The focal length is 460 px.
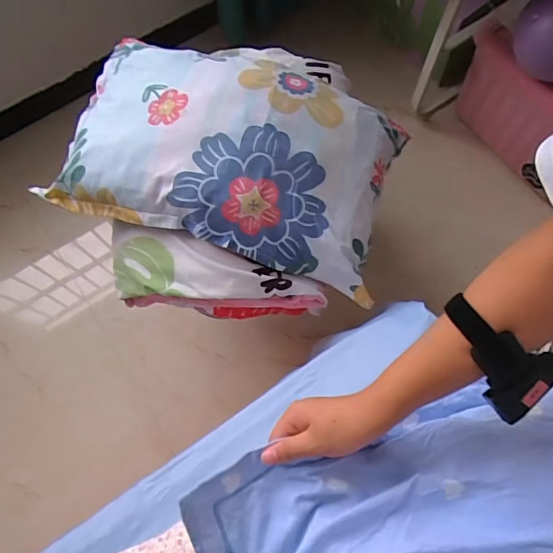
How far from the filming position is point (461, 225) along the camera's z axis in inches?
57.76

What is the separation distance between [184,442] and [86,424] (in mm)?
268

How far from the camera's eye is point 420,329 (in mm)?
744

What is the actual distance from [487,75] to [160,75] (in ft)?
2.65

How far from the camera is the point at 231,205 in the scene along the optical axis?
75.6 cm

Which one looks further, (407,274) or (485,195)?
(485,195)

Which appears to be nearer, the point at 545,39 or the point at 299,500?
the point at 299,500

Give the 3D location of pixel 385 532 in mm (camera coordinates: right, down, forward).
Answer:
(98, 230, 414)

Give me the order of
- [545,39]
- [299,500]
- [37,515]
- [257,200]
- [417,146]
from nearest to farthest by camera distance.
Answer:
1. [299,500]
2. [257,200]
3. [545,39]
4. [37,515]
5. [417,146]

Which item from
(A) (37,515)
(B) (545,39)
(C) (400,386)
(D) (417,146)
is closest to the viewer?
(C) (400,386)

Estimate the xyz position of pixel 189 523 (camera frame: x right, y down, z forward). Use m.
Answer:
(-0.080, 0.228, 0.427)

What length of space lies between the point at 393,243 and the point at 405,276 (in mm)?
108

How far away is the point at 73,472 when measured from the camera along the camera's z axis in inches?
46.22

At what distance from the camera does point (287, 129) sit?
0.78 m

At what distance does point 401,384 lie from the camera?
1.309ft

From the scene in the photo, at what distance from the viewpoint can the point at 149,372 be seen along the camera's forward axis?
4.033 feet

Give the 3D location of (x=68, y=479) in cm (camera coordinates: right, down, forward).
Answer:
(-52.6, 51.3, 117.1)

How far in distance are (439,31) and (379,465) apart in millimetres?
1071

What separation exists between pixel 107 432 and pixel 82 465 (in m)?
0.10

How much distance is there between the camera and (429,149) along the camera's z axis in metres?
1.40

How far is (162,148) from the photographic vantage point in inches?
30.11

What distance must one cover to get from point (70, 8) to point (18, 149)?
0.47 m

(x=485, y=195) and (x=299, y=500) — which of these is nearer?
(x=299, y=500)
